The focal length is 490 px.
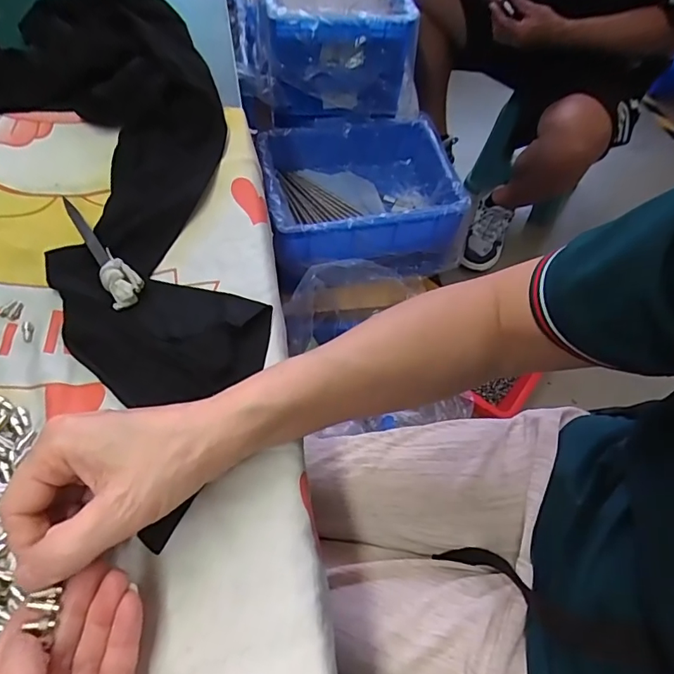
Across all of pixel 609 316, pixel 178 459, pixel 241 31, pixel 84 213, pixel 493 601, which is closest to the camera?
pixel 178 459

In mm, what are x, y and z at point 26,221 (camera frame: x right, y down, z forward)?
(-226, -84, 357)

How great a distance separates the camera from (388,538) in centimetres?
48.3

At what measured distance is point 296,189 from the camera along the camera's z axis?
1.142 metres

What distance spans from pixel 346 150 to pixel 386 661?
1.023m

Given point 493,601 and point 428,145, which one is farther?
point 428,145

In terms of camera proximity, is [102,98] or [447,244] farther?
[447,244]

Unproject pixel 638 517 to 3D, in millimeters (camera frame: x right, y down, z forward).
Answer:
(217, 130, 353)

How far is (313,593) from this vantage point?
0.249 metres

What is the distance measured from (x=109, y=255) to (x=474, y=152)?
56.89 inches

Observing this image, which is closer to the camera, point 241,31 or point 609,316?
point 609,316

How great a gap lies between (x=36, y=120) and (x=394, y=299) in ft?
2.680

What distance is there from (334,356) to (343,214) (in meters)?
0.926

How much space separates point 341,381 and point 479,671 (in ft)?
0.937

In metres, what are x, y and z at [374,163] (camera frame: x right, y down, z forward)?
(0.091, -0.419, 1.185)

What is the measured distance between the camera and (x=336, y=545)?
1.647 feet

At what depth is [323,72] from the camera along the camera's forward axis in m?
1.046

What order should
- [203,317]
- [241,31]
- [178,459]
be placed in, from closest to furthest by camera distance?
[178,459] → [203,317] → [241,31]

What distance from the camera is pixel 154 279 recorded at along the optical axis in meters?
0.340

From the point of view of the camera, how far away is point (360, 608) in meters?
0.445

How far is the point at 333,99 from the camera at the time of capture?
109.1 centimetres

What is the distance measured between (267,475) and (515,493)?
0.269 metres

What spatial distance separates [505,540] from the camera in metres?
0.449
